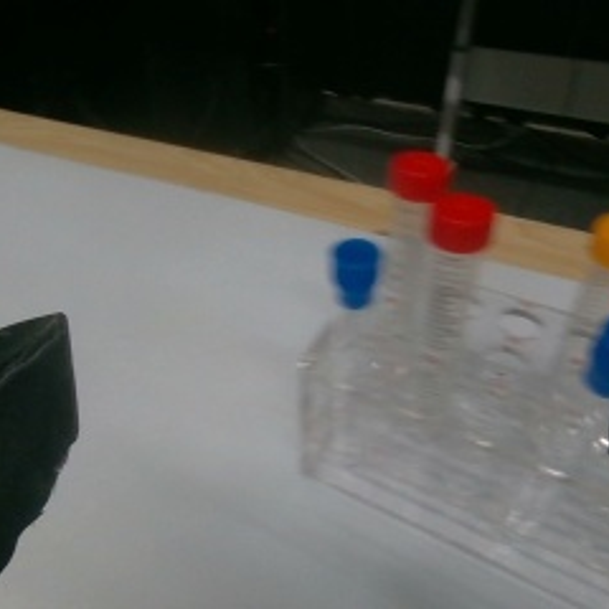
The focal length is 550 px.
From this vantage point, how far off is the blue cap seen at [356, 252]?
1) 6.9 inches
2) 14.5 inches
1)
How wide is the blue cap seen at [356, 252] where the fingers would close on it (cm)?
1.3 centimetres.
